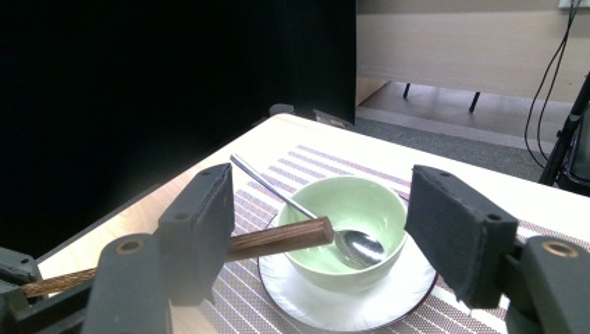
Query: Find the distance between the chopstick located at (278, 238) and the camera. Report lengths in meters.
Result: 0.090
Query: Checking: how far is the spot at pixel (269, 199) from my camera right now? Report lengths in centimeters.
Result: 42.9
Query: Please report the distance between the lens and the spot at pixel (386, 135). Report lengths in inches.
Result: 65.1
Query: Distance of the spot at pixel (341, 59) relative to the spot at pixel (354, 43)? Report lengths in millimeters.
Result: 101
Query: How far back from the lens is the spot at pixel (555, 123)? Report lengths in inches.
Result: 55.6
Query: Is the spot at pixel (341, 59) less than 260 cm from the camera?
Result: yes
